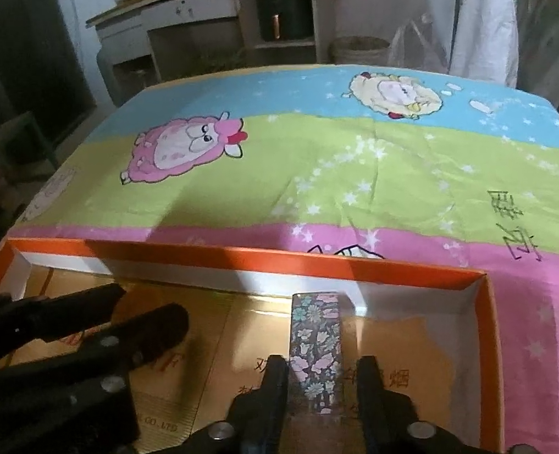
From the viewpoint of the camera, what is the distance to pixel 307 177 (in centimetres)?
21.8

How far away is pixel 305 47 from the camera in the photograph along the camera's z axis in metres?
1.377

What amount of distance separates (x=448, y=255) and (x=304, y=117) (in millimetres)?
170

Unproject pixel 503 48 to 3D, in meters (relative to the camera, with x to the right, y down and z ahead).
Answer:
(0.689, -0.626, 0.822)

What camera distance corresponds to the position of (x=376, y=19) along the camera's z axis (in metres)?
1.465

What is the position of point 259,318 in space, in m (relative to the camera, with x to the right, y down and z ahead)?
(-0.010, 0.041, 0.151)

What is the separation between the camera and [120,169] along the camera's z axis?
28.2 centimetres

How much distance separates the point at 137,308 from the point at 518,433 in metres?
0.193

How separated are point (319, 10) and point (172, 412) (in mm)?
1453

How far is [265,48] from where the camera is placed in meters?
1.425

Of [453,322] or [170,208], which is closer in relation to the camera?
[453,322]

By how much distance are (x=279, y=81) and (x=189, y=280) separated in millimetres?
261

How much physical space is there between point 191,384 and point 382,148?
19.2 centimetres

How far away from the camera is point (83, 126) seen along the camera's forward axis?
7.183 ft

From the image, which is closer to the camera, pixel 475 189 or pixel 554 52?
pixel 475 189

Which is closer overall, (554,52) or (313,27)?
(554,52)

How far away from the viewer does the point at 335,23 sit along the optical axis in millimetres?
1507

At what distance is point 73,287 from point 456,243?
23.1cm

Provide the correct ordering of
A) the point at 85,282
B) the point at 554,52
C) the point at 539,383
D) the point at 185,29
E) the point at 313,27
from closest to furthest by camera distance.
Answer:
the point at 539,383 < the point at 85,282 < the point at 554,52 < the point at 313,27 < the point at 185,29

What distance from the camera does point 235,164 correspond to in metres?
0.245

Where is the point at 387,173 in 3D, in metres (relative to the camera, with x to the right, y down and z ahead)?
(0.069, -0.036, 0.210)

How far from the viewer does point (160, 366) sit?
142 millimetres

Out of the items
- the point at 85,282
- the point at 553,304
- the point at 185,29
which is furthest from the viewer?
the point at 185,29
